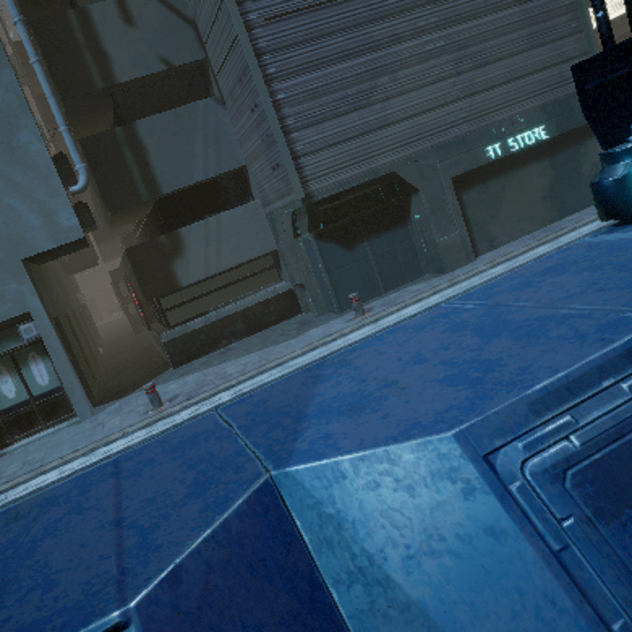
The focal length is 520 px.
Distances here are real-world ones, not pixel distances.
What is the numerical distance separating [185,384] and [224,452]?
1023 cm

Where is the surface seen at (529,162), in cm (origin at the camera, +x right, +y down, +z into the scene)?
(551, -405, 1456)

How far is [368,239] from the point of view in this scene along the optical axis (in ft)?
44.4

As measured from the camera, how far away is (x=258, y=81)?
11.2 m

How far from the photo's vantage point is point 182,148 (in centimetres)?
1371

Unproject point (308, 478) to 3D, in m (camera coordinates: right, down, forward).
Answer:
(-0.03, 0.50, 1.59)

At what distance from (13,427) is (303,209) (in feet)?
28.2

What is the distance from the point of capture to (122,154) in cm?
1312

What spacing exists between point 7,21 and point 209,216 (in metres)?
47.8

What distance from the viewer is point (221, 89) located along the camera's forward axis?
545 inches

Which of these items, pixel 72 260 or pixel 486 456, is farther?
pixel 72 260

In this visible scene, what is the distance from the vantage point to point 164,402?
426 inches

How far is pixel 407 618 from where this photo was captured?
1415 millimetres

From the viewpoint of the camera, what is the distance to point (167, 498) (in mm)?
1689

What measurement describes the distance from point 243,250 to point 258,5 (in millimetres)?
5924

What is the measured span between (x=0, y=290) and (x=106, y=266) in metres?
42.1

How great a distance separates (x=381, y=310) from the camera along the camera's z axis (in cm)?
1211

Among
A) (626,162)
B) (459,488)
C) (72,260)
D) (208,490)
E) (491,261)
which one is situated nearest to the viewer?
(459,488)

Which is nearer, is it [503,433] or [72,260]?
[503,433]

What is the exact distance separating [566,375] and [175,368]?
43.1 ft

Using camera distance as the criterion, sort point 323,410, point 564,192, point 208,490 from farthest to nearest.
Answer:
point 564,192, point 323,410, point 208,490

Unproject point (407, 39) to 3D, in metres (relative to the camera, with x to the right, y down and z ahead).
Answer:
(2.08, -6.56, 12.73)

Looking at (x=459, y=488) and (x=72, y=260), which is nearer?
(x=459, y=488)
